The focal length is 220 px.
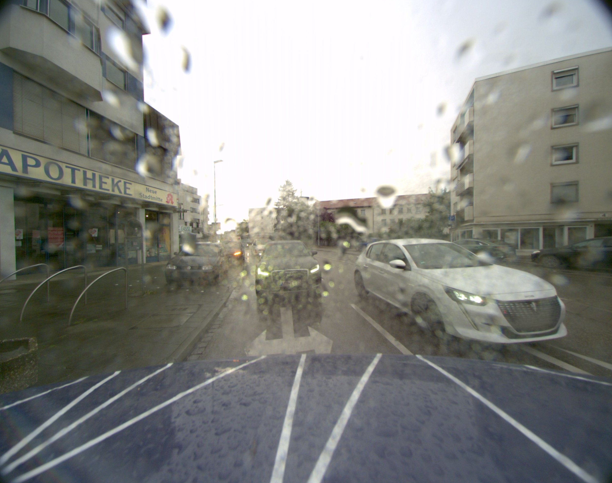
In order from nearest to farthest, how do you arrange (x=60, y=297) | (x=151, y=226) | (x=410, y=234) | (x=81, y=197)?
1. (x=60, y=297)
2. (x=81, y=197)
3. (x=151, y=226)
4. (x=410, y=234)

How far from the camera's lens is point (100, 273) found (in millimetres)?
9685

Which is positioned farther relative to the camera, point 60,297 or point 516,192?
point 516,192

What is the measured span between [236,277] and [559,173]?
2366 centimetres

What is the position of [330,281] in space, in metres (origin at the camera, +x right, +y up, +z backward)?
(0.91, -1.51, -8.44)

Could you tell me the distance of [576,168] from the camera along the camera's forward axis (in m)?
16.2

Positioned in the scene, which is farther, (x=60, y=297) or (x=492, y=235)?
(x=492, y=235)

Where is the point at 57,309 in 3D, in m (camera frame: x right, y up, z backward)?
(-5.62, -1.55, -5.00)

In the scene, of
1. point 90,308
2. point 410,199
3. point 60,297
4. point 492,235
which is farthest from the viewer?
point 410,199

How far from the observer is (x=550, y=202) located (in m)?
16.8

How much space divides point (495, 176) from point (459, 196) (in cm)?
569

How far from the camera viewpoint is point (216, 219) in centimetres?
1902

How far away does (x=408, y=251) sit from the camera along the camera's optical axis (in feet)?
14.3

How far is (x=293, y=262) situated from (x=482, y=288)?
4.34m

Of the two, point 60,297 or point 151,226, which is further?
point 151,226

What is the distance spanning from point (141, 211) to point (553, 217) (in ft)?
91.0

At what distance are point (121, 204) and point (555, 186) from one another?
28.0 metres

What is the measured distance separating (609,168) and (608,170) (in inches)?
3.5

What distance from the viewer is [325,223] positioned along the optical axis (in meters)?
41.5

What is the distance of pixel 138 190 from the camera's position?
11.6 m

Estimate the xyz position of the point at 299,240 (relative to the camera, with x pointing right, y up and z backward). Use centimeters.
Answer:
(-140, 22, -4916)

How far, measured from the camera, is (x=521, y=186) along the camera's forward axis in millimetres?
17404

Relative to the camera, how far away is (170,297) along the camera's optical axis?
6409 mm
